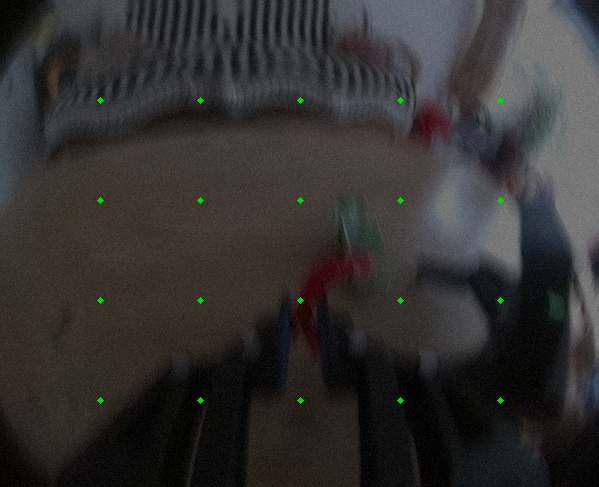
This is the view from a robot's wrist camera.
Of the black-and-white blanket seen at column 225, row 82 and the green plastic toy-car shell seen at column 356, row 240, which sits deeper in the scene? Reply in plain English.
The black-and-white blanket is further.

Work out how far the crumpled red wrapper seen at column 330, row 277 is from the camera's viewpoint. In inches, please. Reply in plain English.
4.4 inches or so.

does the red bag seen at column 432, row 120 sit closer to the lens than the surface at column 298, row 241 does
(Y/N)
N

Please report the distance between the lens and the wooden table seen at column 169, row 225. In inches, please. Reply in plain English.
7.1 inches, roughly.

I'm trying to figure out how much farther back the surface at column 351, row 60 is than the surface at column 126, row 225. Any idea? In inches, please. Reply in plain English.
Just about 30.3 inches.

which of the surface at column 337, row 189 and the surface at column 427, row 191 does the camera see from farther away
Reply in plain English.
The surface at column 427, row 191, I'd say.

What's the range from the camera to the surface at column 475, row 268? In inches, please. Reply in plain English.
Its depth is about 6.2 inches.

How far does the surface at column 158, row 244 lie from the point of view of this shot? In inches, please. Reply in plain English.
6.6 inches or so.

